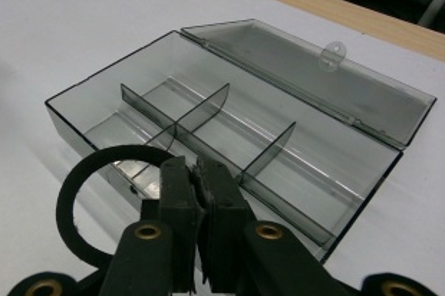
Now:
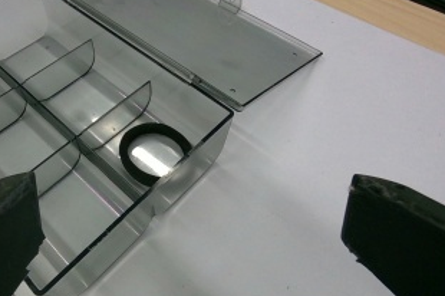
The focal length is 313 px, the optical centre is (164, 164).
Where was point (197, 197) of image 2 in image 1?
[352, 231]
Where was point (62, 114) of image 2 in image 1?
[202, 150]
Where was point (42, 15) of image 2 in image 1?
[172, 61]
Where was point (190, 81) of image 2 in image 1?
[350, 122]
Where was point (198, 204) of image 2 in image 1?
[355, 238]
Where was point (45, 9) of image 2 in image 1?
[176, 56]
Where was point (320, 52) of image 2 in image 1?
[435, 97]
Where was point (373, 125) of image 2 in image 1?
out of view
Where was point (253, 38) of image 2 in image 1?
[362, 84]
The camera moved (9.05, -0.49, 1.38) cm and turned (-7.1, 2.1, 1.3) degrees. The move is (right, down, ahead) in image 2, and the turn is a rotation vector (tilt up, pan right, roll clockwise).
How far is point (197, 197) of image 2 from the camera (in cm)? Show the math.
Match in image 1: (352, 231)
Lens distortion: small
Corrected for the turn = (352, 231) rotated by (7.1, -2.1, -1.3) degrees = (335, 186)
Disparity in x = 335 - 197 = 138 px
Pixels from centre = 335 - 164 = 171 px
Depth = (focal length · move right - pixels from centre · move ahead) / disparity = (313 · 9.05 - 171 · 1.38) / 138 = (2832.65 - 235.98) / 138 = 2596.67 / 138 = 18.8 cm
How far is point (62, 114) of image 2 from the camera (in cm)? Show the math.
Match in image 1: (202, 150)
Lens distortion: small
Corrected for the turn = (202, 150) rotated by (7.1, -2.1, -1.3) degrees = (190, 110)
Disparity in x = 190 - 62 = 128 px
Pixels from centre = 190 - 164 = 26 px
Depth = (focal length · move right - pixels from centre · move ahead) / disparity = (313 · 9.05 - 26 · 1.38) / 128 = (2832.65 - 35.88) / 128 = 2796.77 / 128 = 21.8 cm
